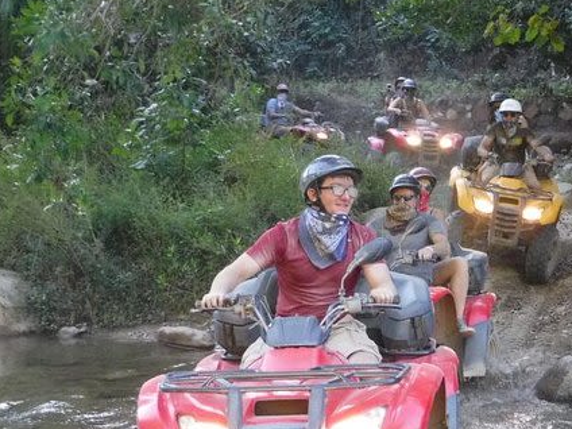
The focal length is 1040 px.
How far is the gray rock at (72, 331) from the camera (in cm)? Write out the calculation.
Edge pixels: (56, 334), (89, 330)
True span ≈ 32.5 cm
Span in pixels = sqrt((89 - 56)^2 + (334 - 330)^2) = 33 px
Depth = focal length * true span / span in pixels = 1040 * 32.5 / 33 = 1024.2 cm
